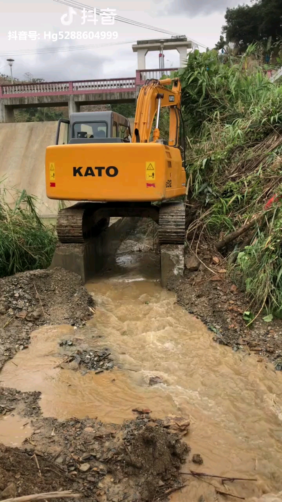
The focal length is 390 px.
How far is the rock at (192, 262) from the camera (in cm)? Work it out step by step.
Opposite edges: (193, 253), (193, 271)
Physical size ≈ 24.7 cm
Size in the image = 271 - 253 = 18 px
Distance from the camera = focal length · physical size / size in the image = 390 · 24.7 / 18 = 535.2 cm
